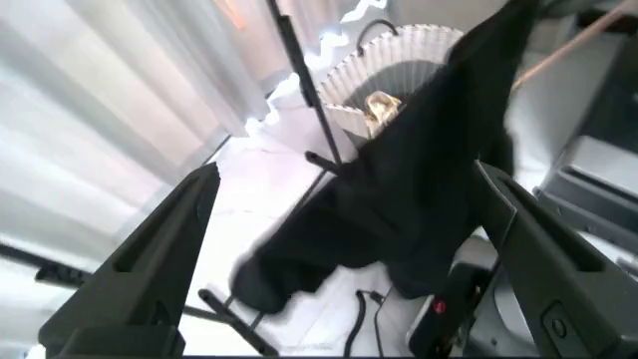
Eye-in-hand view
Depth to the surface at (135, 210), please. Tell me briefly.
1433 mm, roughly.
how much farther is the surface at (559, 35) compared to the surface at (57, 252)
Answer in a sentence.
My estimate is 191 mm.
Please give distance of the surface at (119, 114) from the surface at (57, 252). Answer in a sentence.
It comes to 547 mm.
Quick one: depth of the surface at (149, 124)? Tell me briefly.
Close to 1292 mm.
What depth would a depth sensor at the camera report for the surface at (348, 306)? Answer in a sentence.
It's 1116 mm away.
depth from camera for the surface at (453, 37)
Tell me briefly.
Depth: 1010 mm.
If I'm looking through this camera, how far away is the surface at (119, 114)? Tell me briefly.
Around 1178 mm.
